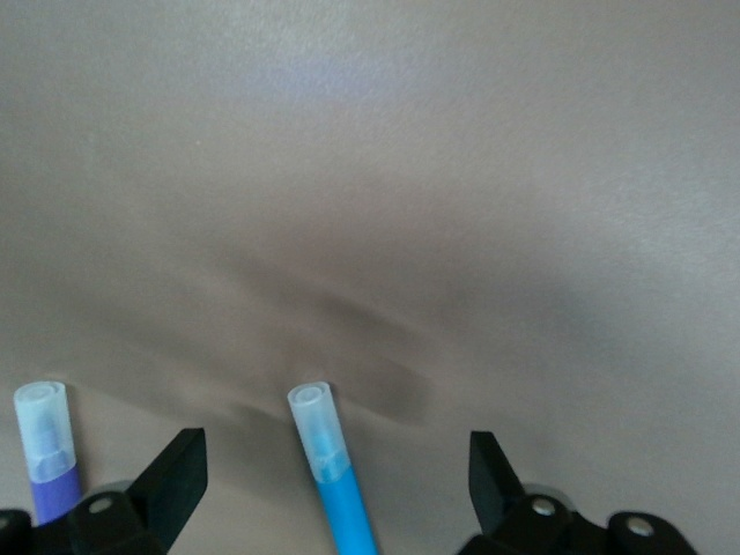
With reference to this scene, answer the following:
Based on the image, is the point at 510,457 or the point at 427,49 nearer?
the point at 427,49

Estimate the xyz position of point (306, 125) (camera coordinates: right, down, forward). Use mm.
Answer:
(-20, -48, 139)

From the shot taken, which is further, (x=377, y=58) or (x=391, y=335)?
(x=391, y=335)

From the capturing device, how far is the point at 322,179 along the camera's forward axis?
143 mm

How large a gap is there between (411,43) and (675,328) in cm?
13.1

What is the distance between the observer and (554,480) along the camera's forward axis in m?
0.175

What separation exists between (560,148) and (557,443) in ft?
0.358

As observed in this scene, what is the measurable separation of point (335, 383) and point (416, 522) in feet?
0.235

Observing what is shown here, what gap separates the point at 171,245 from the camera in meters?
0.150

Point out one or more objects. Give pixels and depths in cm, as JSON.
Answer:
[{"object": "blue marker", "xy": [330, 474], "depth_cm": 16.6}]

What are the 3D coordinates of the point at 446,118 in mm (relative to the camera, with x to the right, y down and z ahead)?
(23, -49, 137)

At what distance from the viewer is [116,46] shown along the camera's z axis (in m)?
0.133

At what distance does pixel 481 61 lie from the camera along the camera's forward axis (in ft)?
0.434

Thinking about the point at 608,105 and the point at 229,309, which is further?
the point at 229,309

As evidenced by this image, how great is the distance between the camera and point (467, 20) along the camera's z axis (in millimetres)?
129

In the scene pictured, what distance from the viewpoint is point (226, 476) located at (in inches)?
7.00

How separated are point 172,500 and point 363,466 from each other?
0.074m

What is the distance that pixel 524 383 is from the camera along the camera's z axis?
16.3 cm
